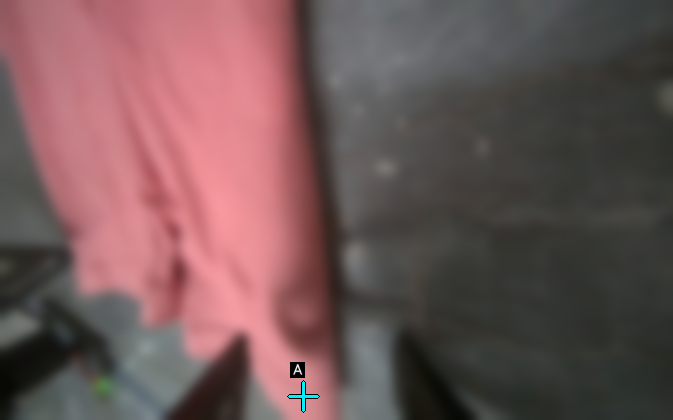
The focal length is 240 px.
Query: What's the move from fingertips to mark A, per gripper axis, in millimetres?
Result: left by 7; down by 33; back by 1
